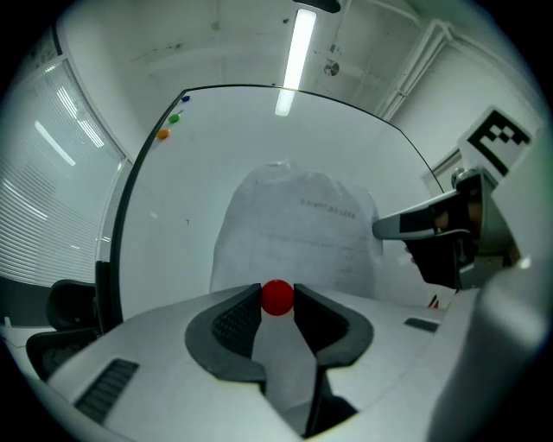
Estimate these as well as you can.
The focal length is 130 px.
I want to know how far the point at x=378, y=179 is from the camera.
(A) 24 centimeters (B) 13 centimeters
(A)
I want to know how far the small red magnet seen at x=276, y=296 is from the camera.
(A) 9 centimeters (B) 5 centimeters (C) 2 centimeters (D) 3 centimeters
(A)
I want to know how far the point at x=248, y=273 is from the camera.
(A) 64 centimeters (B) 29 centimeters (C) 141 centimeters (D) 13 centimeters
(D)
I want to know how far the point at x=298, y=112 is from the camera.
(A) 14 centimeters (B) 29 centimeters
(B)
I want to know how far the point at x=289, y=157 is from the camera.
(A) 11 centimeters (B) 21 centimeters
(B)
